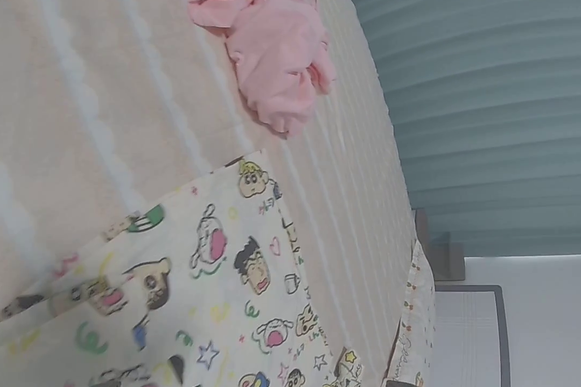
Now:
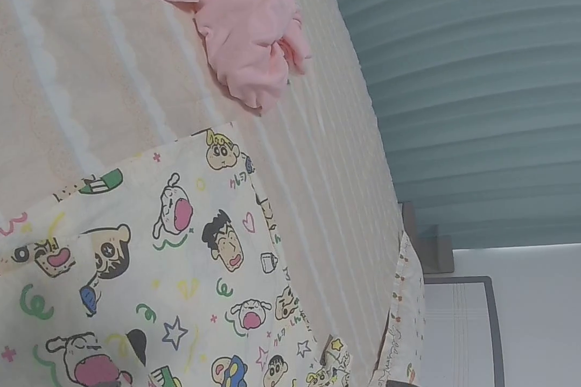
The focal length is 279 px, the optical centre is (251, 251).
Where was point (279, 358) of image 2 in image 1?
[298, 372]
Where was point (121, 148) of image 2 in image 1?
[162, 183]
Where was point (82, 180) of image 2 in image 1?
[128, 217]
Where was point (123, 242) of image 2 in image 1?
[163, 274]
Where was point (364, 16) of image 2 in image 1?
[380, 23]
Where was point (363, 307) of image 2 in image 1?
[375, 318]
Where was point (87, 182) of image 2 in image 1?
[132, 220]
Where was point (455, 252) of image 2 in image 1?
[467, 259]
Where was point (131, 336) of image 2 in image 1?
[172, 362]
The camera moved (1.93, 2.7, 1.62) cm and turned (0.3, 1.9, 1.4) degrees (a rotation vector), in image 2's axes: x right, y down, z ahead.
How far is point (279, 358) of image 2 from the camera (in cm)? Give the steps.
Same point in image 1: (298, 372)
Lens distortion: too large to triangulate
Estimated depth ≈ 34.8 cm
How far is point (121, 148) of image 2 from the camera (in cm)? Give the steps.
Same point in image 1: (162, 183)
Lens distortion: too large to triangulate
Estimated depth ≈ 19.2 cm
